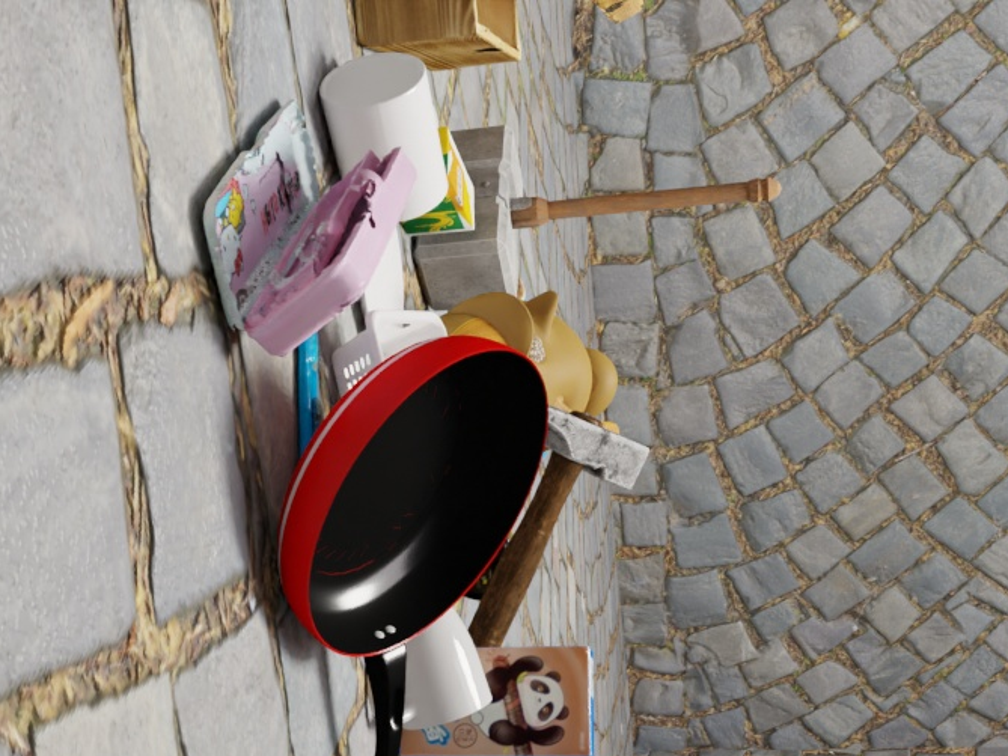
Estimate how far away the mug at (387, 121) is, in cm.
97.6
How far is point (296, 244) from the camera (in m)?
0.742
